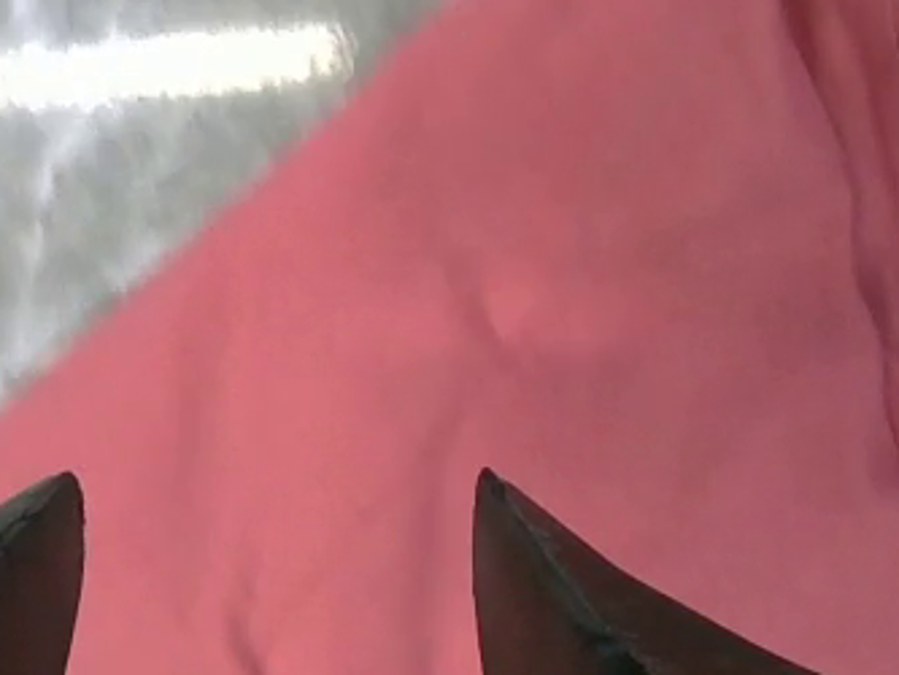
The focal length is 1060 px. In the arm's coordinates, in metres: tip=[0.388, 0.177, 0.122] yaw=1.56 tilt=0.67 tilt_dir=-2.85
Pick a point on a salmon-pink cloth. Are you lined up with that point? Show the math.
Salmon-pink cloth: at (676, 241)
Spot straight below the gripper: (400, 341)
Gap right in the picture: about 0.061 m
Gap up in the picture: about 0.026 m
Picture right, in the arm's axes = (cos(yaw), sin(yaw)) = (cos(1.56), sin(1.56)) = (0.011, 1.000)
Picture up, in the arm's axes = (-sin(yaw), cos(yaw)) = (-1.000, 0.011)
Move = gap right * picture right + gap up * picture up = 0.061 * (0.011, 1.000) + 0.026 * (-1.000, 0.011) = (-0.025, 0.061) m
Goal = tip + move = (0.388, 0.177) + (-0.025, 0.061) = (0.363, 0.238) m
Length of the move = sqrt((-0.025)^2 + 0.061^2) = 0.066 m
Lined up (within 0.02 m)? 0.066 >= 0.02, so no
